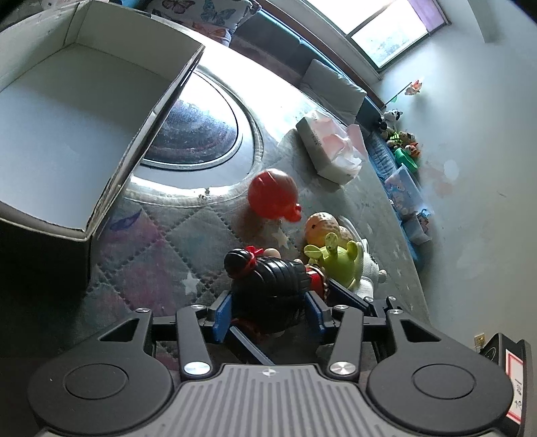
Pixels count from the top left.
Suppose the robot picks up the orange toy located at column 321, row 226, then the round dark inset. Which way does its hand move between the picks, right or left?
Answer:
left
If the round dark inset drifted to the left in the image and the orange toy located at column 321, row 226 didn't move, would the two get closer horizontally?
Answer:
no
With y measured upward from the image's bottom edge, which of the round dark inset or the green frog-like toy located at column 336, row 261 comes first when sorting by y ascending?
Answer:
the green frog-like toy
